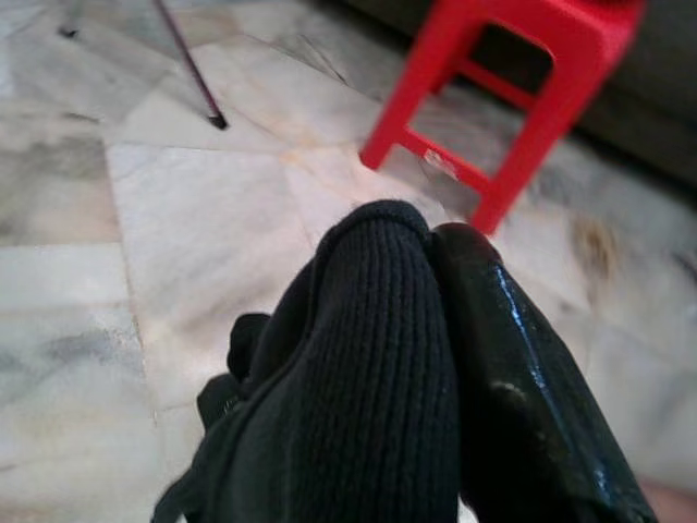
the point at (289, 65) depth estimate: 1038 mm
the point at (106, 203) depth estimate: 780 mm
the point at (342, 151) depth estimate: 947 mm
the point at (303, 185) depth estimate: 884 mm
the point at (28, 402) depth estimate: 604 mm
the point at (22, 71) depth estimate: 866 mm
